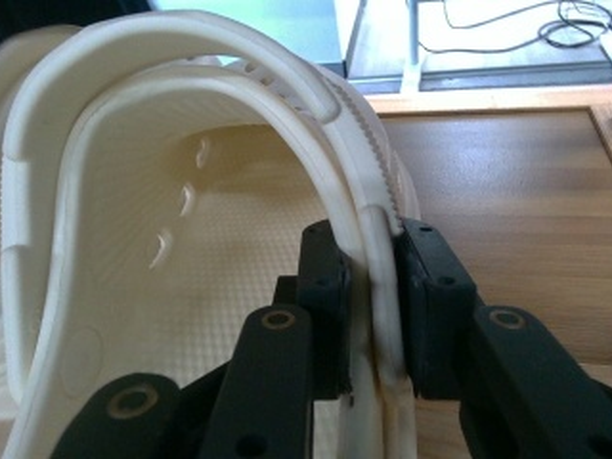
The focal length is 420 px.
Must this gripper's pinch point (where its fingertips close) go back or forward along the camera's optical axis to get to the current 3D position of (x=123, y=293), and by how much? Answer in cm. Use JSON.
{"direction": "forward", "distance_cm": 4.5}

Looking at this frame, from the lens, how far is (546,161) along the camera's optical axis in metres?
0.24

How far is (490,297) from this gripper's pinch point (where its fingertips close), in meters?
0.10

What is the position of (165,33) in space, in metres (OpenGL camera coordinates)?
(-0.030, 0.042, -0.090)

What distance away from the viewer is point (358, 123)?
0.287 feet

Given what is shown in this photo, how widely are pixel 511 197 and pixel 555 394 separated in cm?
19.9

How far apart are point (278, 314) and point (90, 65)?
0.07 m

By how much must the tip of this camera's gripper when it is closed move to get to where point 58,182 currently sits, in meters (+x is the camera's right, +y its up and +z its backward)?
(-0.083, 0.019, -0.004)

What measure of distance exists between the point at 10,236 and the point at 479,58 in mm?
1915

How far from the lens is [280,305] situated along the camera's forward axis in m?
0.07

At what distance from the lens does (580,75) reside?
4.882 feet

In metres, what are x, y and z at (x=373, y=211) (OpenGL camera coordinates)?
(0.014, 0.004, -0.087)

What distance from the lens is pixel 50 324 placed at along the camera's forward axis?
113mm

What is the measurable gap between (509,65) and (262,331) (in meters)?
1.88

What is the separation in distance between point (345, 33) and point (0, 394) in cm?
198.4

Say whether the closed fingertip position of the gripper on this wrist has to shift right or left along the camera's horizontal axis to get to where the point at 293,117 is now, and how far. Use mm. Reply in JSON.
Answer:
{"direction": "left", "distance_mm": 19}

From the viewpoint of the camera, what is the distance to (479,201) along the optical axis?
229 millimetres

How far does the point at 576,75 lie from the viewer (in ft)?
4.89

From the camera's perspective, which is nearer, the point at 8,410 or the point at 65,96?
the point at 65,96

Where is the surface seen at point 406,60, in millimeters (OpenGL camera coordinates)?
(425, 713, -1721)

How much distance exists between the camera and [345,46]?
1.86m

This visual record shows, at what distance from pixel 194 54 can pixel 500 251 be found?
0.560 ft

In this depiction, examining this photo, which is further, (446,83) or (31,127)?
(446,83)

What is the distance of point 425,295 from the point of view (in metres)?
0.07

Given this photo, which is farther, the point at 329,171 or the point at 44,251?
the point at 44,251

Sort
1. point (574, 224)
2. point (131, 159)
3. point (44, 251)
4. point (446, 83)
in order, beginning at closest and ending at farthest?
point (44, 251) < point (131, 159) < point (574, 224) < point (446, 83)

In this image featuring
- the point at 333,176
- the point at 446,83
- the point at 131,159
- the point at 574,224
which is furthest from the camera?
the point at 446,83
